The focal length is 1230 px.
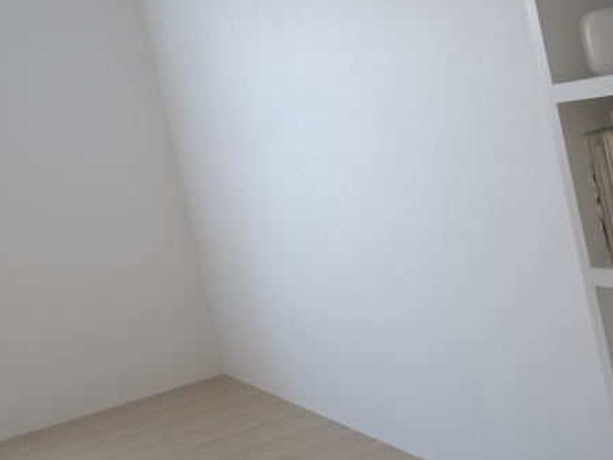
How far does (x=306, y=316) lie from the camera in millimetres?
5541

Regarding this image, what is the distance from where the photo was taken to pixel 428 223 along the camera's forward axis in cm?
418

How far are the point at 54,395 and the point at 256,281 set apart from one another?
1.43m

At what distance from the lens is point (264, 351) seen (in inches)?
246

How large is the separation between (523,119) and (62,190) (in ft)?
12.4

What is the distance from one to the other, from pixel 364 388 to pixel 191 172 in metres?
2.06

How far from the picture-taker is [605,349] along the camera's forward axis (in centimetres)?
272

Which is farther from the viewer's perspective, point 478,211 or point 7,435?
point 7,435

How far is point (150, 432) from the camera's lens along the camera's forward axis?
607cm

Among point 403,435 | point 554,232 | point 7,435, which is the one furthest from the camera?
point 7,435

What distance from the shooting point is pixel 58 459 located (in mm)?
5951

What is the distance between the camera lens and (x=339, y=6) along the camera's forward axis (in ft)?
14.4

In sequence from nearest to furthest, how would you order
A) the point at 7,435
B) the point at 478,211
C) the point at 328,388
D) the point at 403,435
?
1. the point at 478,211
2. the point at 403,435
3. the point at 328,388
4. the point at 7,435

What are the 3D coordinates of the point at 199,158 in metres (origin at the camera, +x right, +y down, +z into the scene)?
(-0.57, -0.38, 6.49)

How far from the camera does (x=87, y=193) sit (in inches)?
266

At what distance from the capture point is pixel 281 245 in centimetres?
562

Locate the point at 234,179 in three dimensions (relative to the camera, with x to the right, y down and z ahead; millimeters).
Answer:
(-355, -249, 6027)

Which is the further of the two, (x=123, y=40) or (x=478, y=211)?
(x=123, y=40)

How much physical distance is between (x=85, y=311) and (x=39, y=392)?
0.50 metres

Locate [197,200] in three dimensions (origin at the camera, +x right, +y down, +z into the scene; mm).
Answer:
(-601, -164, 6729)

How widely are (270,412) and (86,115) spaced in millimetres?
1995

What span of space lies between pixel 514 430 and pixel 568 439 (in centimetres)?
32

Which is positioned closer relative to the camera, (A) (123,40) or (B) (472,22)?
(B) (472,22)
